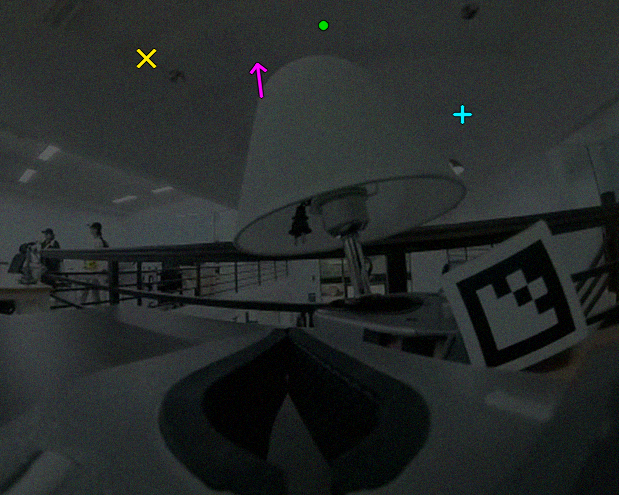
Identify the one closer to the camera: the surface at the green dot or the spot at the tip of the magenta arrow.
the surface at the green dot
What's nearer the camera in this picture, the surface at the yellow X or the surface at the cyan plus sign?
the surface at the yellow X
